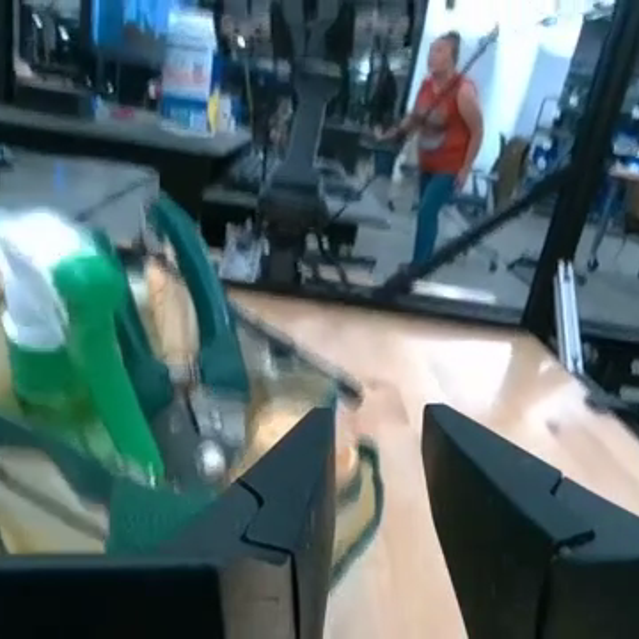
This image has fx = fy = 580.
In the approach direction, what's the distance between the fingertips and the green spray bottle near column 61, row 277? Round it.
5 cm

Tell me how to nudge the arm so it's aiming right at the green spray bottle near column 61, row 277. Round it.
8 cm to the left and 2 cm up

